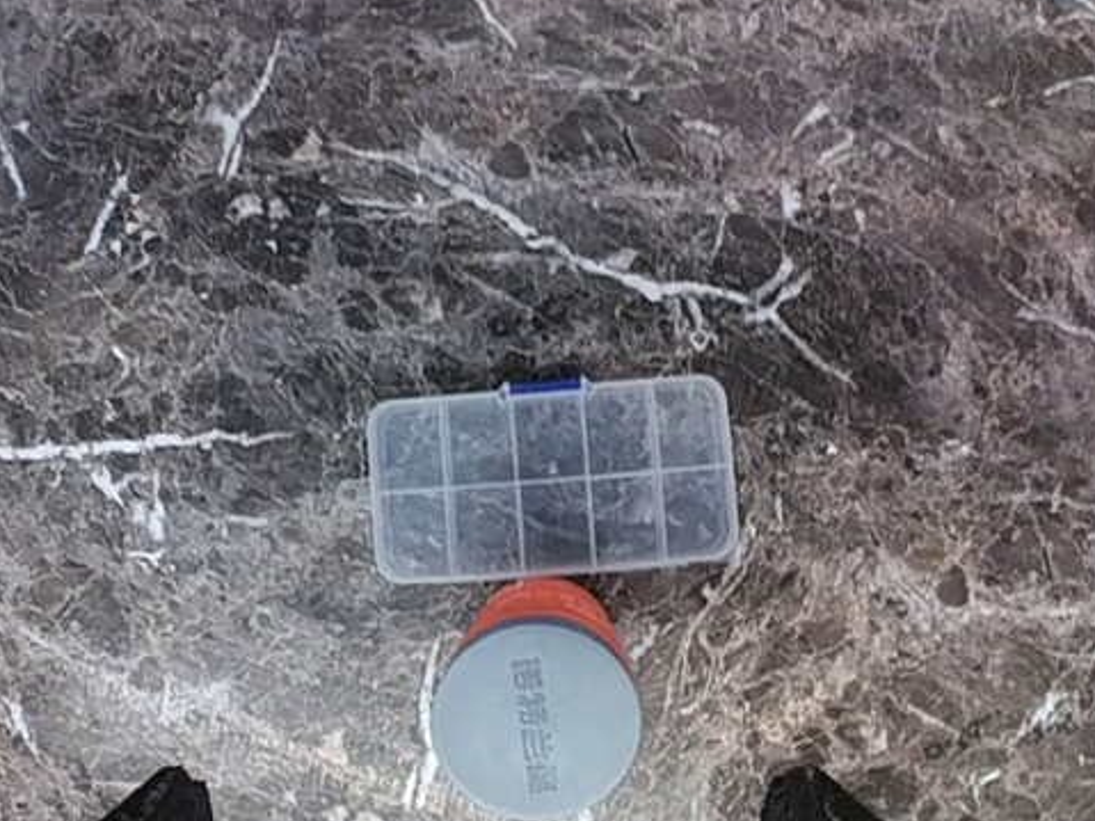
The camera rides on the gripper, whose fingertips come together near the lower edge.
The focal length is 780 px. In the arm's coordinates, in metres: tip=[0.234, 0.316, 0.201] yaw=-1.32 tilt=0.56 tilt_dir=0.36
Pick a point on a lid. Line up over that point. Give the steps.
Lid: at (538, 714)
Where the gripper would land: (511, 678)
Error right in the picture ≈ 0.006 m
Error up in the picture ≈ -0.009 m
Picture right, in the arm's axes = (cos(yaw), sin(yaw)) = (cos(-1.32), sin(-1.32)) = (0.248, -0.969)
Picture up, in the arm's axes = (-sin(yaw), cos(yaw)) = (0.969, 0.248)
Move = error right × picture right + error up × picture up = 0.006 × (0.248, -0.969) + (-0.009) × (0.969, 0.248) = (-0.007, -0.008) m
Target = tip + move = (0.234, 0.316) + (-0.007, -0.008) = (0.227, 0.308) m
Distance to move = √((-0.007)² + (-0.008)²) = 0.011 m
Lined up before moving (within 0.02 m)? 0.011 < 0.02, so yes
